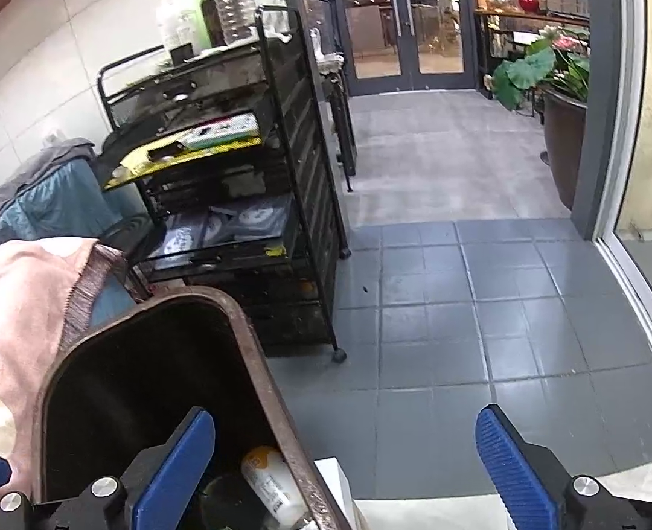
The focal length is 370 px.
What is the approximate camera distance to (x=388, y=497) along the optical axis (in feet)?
2.267

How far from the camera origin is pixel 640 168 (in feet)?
2.949

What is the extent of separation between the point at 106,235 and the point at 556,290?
147.2cm

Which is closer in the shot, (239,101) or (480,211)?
(239,101)

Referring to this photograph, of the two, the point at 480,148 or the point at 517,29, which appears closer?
the point at 480,148

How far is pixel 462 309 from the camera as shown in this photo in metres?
1.085

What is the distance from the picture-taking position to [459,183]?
6.416 ft

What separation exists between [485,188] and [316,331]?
1392mm

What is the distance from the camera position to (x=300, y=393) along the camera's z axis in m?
0.957

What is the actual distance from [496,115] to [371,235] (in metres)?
2.224

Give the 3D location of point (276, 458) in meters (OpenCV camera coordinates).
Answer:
(-0.066, 0.242, 0.422)

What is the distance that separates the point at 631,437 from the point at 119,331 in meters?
1.055

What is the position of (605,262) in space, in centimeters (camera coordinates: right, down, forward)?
(101.5, -4.5, 108.3)

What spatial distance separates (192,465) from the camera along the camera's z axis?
90 millimetres

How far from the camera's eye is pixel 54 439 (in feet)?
0.728

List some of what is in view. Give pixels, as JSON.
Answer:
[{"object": "black wire rack", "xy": [249, 212]}]

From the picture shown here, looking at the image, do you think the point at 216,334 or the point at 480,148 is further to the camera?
the point at 480,148

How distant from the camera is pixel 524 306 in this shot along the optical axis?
1033 millimetres
